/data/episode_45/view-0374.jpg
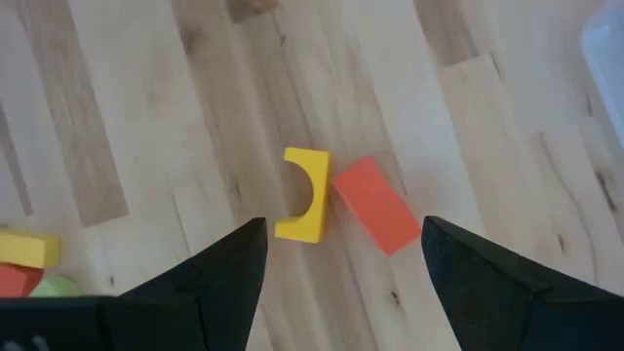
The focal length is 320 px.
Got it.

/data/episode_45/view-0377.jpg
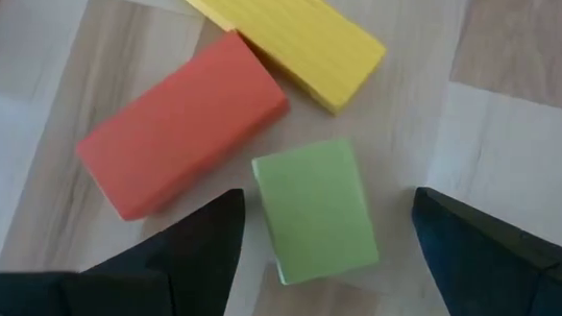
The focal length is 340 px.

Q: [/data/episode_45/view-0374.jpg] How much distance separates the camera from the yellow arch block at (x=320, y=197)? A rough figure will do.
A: The camera sees the yellow arch block at (x=320, y=197) at a depth of 8 inches.
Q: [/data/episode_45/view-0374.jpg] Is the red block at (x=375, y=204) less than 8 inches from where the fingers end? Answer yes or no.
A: Yes.
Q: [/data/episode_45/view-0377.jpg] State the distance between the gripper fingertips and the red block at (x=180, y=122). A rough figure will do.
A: Distance from the claw tips to the red block at (x=180, y=122) is estimated at 2 inches.
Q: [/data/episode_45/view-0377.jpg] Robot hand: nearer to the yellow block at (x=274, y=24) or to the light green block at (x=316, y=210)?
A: Given the yellow block at (x=274, y=24) and the light green block at (x=316, y=210), the closer one to the gripper is the light green block.
